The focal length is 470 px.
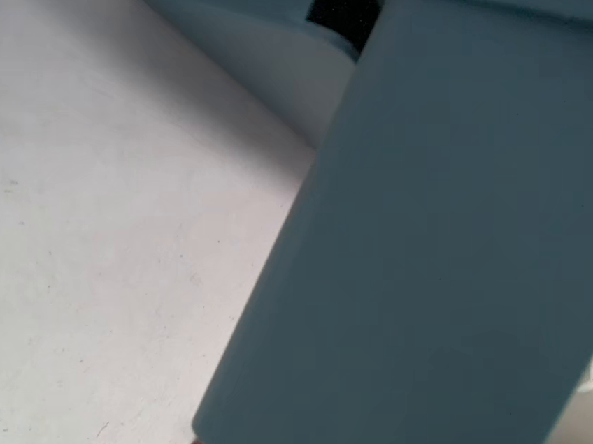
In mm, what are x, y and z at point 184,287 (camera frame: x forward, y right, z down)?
(202, -48, 27)

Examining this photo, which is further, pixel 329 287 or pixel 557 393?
pixel 329 287

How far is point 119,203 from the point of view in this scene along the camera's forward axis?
15.9 centimetres

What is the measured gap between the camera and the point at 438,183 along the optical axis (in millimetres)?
86

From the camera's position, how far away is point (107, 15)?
0.137 metres

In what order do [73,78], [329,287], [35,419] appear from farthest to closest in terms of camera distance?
[35,419], [73,78], [329,287]

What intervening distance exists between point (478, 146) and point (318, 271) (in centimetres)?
3.5

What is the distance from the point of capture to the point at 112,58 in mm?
142

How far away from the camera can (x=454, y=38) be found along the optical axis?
91 millimetres

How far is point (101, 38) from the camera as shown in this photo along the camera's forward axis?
0.137 m

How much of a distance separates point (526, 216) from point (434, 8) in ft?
0.134

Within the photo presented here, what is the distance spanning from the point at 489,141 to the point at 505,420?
4.3 cm

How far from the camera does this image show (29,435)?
0.519ft

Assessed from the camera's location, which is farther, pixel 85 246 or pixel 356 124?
pixel 85 246

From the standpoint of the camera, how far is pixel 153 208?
172 mm

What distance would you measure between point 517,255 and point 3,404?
157mm

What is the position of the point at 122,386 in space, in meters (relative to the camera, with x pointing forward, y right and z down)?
(0.191, -0.073, 0.066)

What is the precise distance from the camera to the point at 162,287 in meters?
0.190

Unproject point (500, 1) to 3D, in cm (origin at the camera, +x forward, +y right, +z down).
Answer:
(8.7, 3.5, -3.4)

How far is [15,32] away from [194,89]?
0.060 meters

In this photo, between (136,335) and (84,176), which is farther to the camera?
(136,335)

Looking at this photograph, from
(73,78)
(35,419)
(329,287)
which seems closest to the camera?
(329,287)

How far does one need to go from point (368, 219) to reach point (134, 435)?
0.574ft
